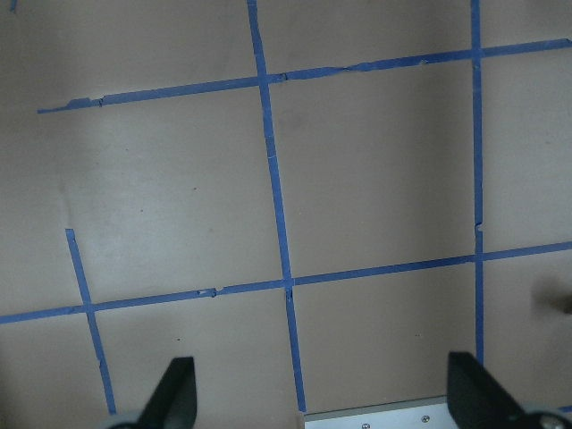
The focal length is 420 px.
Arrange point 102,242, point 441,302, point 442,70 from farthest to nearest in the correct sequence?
point 441,302 > point 102,242 > point 442,70

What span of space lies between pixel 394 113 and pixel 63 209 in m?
0.399

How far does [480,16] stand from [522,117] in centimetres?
12.3

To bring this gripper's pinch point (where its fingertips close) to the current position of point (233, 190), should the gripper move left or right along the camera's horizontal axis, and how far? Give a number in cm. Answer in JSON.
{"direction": "left", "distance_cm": 7.5}

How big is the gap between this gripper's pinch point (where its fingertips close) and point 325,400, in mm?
441

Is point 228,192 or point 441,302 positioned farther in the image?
point 441,302

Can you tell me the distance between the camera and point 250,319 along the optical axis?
0.524 m

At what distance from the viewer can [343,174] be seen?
0.487m

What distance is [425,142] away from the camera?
0.481 meters

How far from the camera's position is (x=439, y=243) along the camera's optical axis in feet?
1.674

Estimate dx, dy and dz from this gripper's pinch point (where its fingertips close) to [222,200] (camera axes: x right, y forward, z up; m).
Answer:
(-0.089, 0.328, 0.074)

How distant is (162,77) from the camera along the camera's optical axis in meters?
0.455

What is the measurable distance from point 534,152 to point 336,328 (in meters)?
0.320

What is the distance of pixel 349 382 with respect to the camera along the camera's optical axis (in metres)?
0.550

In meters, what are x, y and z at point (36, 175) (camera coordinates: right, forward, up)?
(-0.288, 0.474, 0.044)

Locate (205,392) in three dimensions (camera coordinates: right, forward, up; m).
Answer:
(-0.109, 0.546, -0.234)

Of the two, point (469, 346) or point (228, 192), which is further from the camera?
point (469, 346)

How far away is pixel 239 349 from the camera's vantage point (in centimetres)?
53.4

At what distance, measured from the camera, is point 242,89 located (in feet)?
1.512

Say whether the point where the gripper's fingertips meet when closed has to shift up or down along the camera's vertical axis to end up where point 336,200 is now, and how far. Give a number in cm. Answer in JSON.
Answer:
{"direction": "up", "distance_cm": 7.4}

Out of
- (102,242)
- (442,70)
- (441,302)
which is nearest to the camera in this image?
(442,70)

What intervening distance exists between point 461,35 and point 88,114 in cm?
42.1

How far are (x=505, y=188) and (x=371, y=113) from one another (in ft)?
0.614

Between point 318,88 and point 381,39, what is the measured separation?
3.33 inches

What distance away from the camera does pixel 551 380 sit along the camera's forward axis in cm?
56.0

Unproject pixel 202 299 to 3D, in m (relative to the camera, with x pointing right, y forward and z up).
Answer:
(-0.106, 0.516, -0.106)

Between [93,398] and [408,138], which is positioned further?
[93,398]
